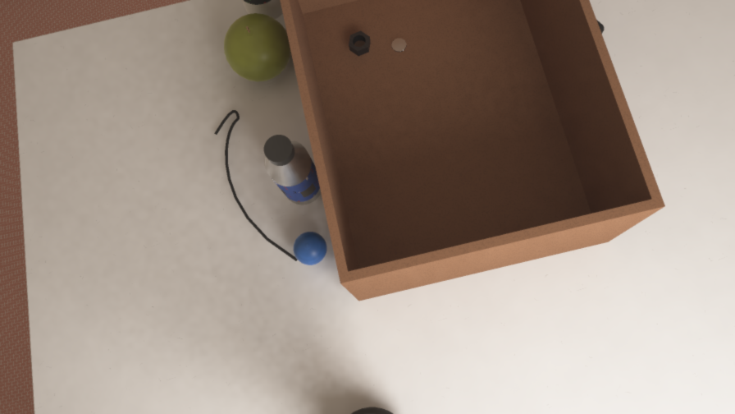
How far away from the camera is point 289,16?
24.36 inches

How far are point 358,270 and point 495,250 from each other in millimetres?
132

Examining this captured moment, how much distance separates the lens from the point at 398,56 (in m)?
0.781

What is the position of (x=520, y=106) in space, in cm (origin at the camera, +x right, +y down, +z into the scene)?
(19.1, -12.5, 74.9)

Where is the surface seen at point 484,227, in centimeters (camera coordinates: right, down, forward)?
(13.9, 2.5, 71.6)

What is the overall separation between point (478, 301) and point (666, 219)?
0.240 metres

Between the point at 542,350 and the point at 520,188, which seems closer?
the point at 542,350

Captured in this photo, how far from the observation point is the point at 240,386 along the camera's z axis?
698mm

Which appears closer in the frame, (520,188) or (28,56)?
(520,188)

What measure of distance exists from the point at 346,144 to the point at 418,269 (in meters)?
0.241

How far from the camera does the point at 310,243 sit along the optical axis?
69.2 cm

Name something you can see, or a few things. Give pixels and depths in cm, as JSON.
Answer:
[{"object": "ball", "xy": [310, 248], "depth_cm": 69.1}, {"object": "coin", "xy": [399, 44], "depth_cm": 78.2}, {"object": "nut", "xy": [358, 38], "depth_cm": 78.5}]

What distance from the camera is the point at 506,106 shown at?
29.57 inches

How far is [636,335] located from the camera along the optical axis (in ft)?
2.212

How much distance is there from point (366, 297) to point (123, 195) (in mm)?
341

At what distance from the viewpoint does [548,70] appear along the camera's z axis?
74.0cm

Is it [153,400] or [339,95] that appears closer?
[153,400]

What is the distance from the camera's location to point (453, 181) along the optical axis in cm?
73.3
